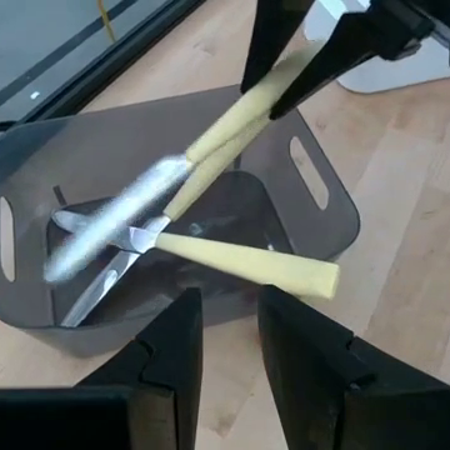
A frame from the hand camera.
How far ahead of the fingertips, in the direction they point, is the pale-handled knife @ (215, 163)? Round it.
6 in
